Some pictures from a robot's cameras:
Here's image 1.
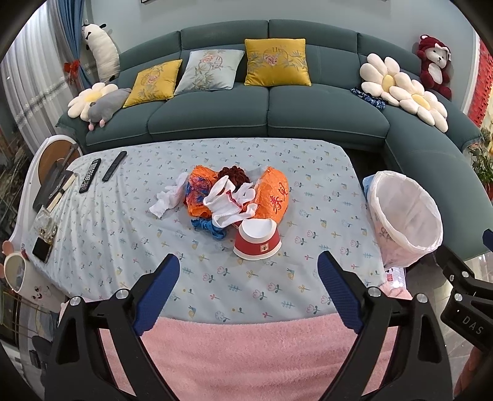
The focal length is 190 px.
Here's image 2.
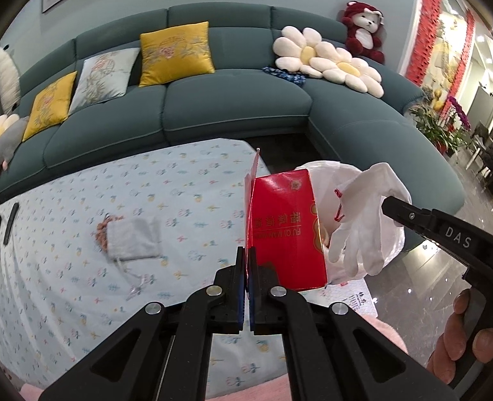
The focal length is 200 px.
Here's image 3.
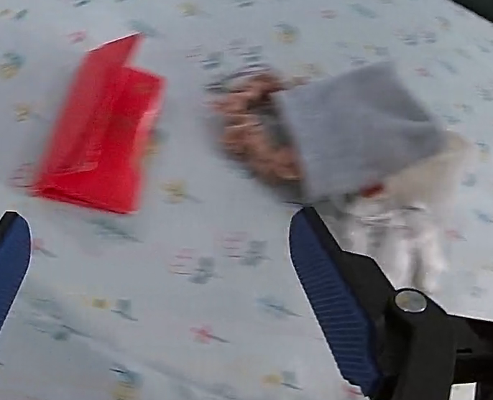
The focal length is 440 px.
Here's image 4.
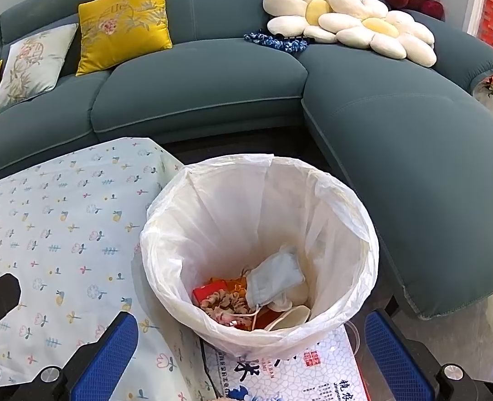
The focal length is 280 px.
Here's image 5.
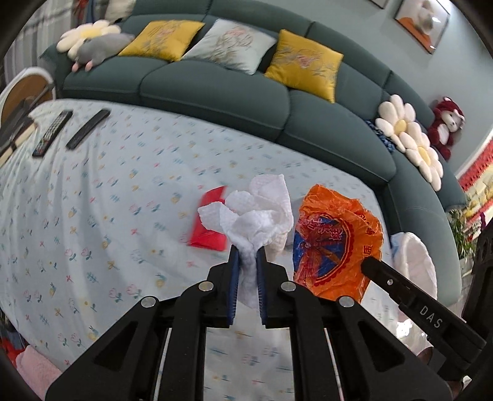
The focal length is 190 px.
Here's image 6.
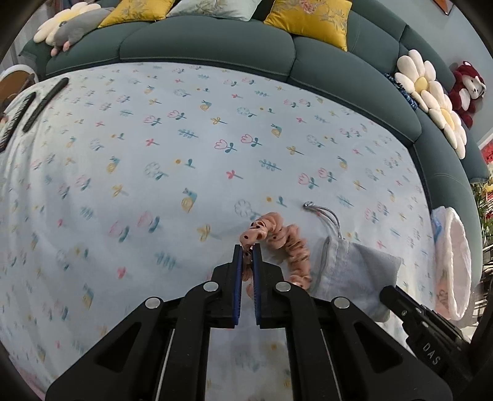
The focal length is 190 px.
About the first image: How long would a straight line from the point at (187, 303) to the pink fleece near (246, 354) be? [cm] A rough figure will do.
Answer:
14 centimeters
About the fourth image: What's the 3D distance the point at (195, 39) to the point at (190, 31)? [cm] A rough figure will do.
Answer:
5 centimeters
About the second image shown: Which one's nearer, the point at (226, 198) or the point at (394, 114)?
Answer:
The point at (226, 198)
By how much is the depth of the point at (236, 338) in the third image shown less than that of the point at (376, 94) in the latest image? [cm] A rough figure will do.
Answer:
31 centimeters
